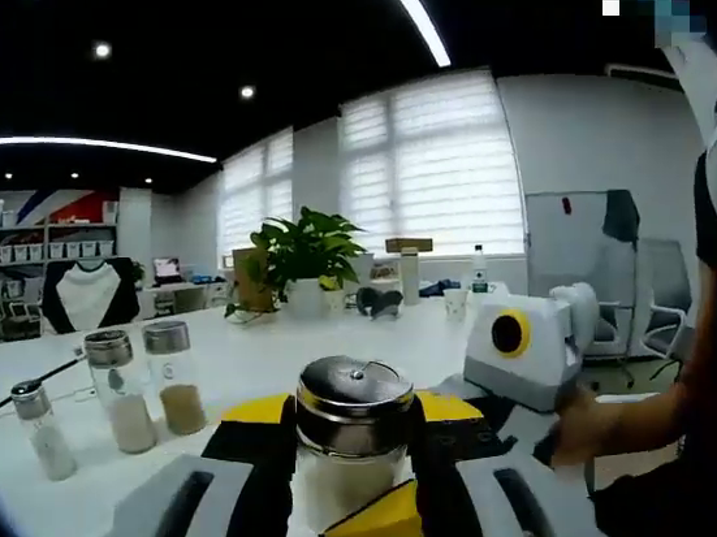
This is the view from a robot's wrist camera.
**Does the potted plant at column 301, row 259 or the white table at column 255, row 356 sit farther from the camera?**
potted plant

**How much farther into the scene does point column 324, row 124 lie than point column 487, row 90? (in cm)**
86

**Kindly provide the distance between point column 526, row 208 and the white table at column 255, row 356. (in cm)**
189

**Looking at this photo, what's the depth of point column 526, row 208? (in cm)**
164

**The seasoning bottle at column 353, row 441 is how far from the potted plant at column 301, row 259? (in cm)**
79

**How far is the seasoning bottle at column 353, row 441 from me, looking through this camera? (in cm)**
8

